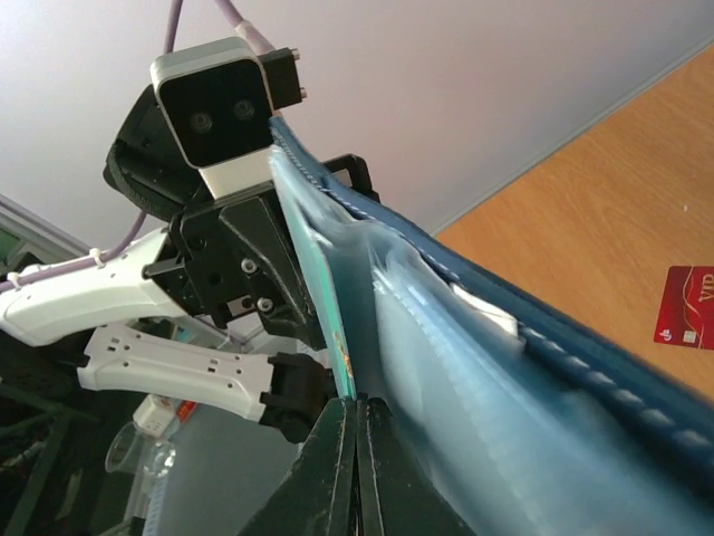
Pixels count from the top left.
<question>Checking: how far is the surface at 29,503 from my camera right now, in centimetres?</question>
<answer>285.7 cm</answer>
<question>Give me the depth of the surface at 416,478. [centimetres]</question>
<answer>5.9 cm</answer>
<question>How far does the surface at 711,345 lie from the point of view of this shot, in centimetres?</question>
<answer>37.4 cm</answer>
<question>So how far is the surface at 416,478 from the surface at 559,109, in centimetres?</question>
<answer>72.5 cm</answer>
